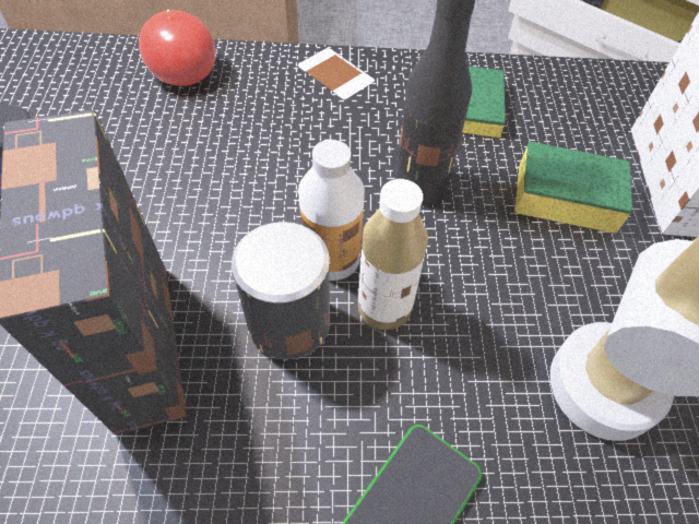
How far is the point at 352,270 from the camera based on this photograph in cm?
56.3

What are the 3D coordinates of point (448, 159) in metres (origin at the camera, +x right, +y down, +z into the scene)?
(0.099, -0.102, 0.564)

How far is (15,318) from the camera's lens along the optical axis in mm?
316

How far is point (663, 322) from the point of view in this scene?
35.4 centimetres

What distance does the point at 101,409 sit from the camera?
43.2cm

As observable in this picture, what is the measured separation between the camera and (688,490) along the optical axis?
45.6 centimetres

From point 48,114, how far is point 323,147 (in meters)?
0.394

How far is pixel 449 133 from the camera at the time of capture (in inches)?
20.90

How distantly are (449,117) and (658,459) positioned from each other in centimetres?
34.7

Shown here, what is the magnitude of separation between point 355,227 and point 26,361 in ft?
0.992

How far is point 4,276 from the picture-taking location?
327mm

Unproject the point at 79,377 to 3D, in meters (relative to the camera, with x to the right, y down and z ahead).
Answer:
(-0.173, 0.074, 0.384)

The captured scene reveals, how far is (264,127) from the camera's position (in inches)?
26.67

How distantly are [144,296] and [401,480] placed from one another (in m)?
0.240

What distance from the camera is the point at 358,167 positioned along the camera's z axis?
64.6 cm

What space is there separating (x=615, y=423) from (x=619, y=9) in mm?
1456

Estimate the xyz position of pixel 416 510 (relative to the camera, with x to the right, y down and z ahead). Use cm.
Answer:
(5.2, 19.1, 44.0)
